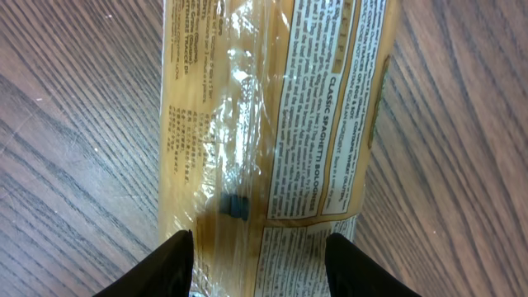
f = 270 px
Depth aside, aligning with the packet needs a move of 0.4 cm right and 6.1 cm up.
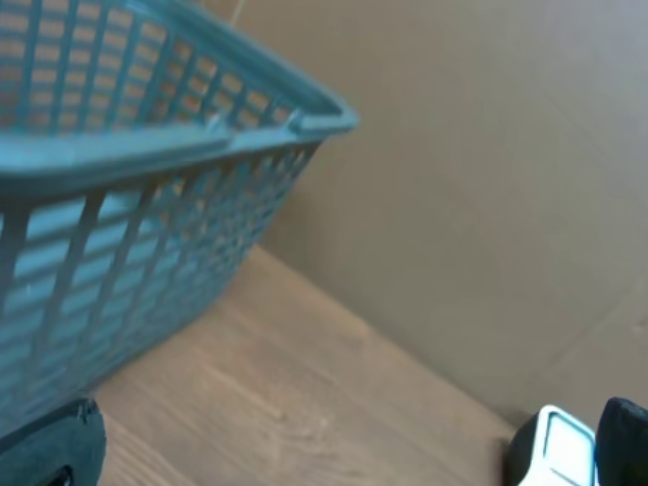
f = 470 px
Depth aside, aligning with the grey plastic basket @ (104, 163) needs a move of 8.6 cm left and 3.0 cm up.
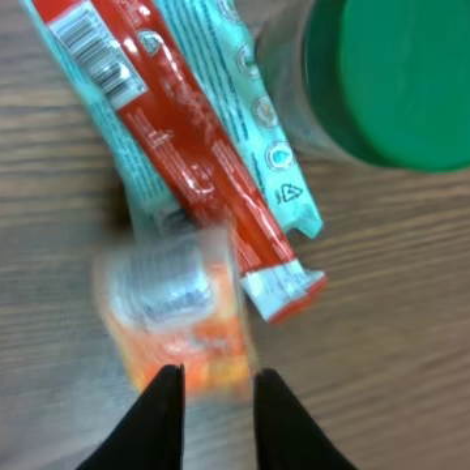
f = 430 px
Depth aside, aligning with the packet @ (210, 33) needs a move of 0.5 cm left and 7.3 cm up.
